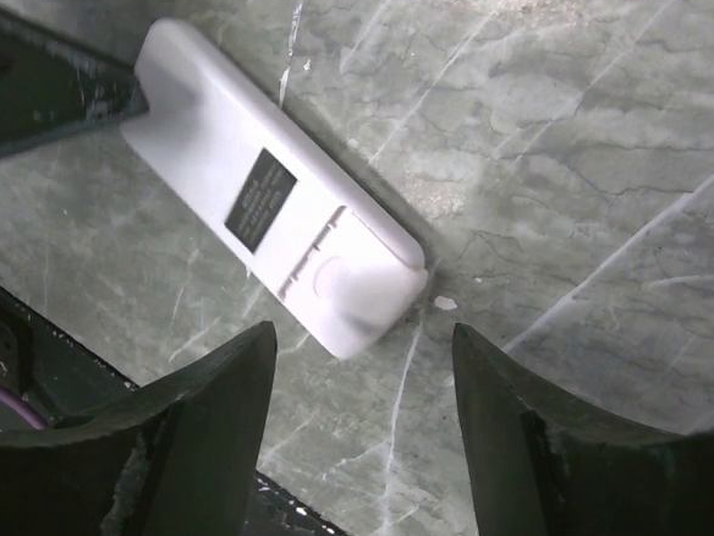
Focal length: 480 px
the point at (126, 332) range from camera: 26.9 cm.
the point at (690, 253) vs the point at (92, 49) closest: The point at (690, 253).
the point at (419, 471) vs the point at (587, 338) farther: The point at (419, 471).
